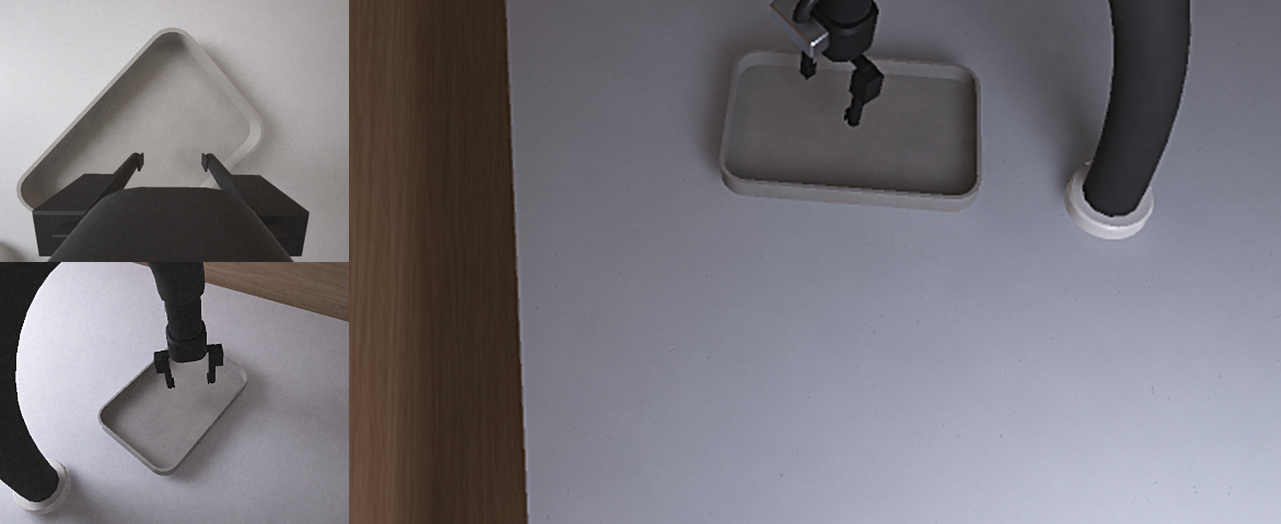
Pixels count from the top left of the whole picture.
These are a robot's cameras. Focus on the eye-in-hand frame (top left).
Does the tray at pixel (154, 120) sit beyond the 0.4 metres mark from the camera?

No

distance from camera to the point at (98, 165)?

0.183 metres

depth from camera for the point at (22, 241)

0.192 metres

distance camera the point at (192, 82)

0.178 metres

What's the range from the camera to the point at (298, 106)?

0.201 metres

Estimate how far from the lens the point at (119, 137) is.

0.180 metres

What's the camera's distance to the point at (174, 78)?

0.175 metres

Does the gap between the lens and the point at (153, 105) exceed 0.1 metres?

Yes

